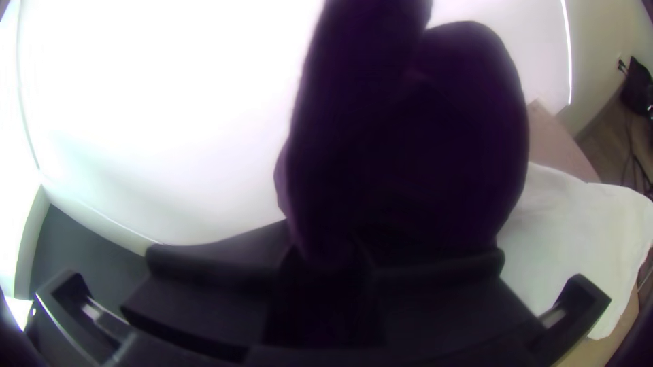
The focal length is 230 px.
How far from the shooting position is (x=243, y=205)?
27.51 inches

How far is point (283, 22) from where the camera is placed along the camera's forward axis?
33.1 cm

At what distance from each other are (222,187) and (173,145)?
19.5 cm

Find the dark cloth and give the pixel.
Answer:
(408,136)

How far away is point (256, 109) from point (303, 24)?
196mm

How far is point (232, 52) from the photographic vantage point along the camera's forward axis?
359mm

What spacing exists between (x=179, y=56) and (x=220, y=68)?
3.49 inches

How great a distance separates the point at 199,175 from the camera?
1.914ft

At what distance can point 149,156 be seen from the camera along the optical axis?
1.703 feet

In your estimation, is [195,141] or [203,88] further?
[195,141]

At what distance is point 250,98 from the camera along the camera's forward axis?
1.417ft

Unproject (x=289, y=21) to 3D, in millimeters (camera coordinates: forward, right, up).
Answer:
(331, -61, 218)

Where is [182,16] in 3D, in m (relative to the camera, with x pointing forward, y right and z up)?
(0.290, -0.247, 0.238)

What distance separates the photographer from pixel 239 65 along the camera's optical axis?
0.379 m

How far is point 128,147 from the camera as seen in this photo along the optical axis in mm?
486

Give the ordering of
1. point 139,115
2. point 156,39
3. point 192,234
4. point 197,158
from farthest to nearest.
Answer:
point 192,234
point 197,158
point 139,115
point 156,39

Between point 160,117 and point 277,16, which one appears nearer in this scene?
point 277,16

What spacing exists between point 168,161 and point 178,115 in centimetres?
17.8
